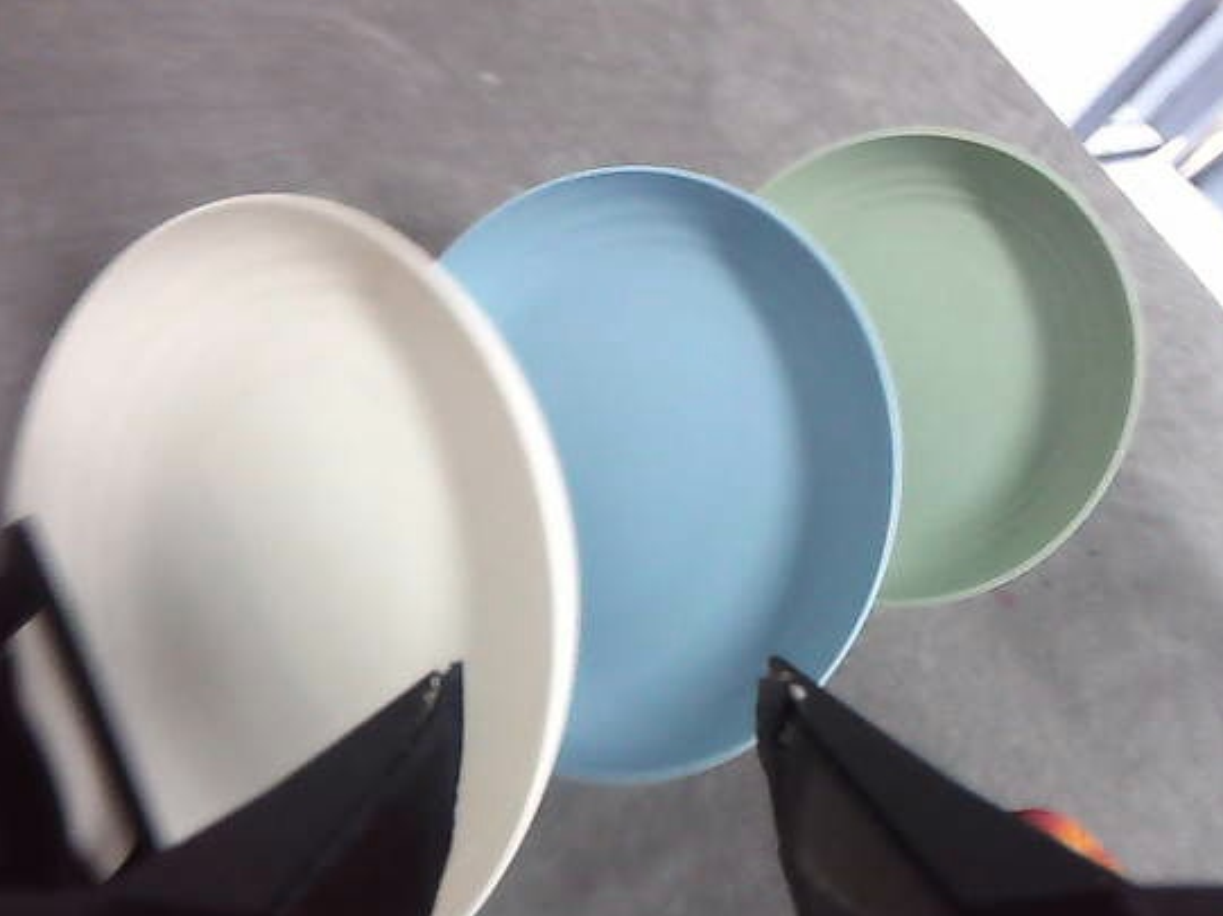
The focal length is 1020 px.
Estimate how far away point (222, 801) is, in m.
0.294
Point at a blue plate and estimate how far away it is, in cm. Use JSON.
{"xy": [699, 356], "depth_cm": 35.0}
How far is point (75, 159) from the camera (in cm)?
45.4
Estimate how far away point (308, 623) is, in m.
0.286
